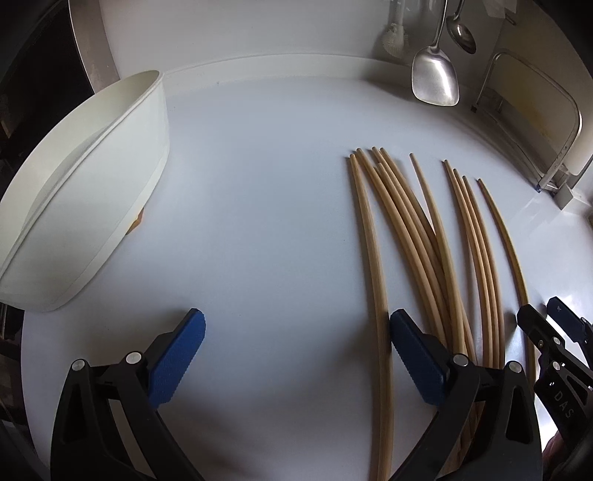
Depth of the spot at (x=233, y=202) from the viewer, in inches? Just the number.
5.9
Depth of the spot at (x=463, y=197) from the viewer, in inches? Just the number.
6.0
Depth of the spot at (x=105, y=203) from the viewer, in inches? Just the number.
3.9
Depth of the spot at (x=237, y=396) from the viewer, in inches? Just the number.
3.7
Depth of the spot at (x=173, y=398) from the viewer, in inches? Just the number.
3.5
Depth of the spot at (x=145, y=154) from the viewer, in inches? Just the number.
4.7
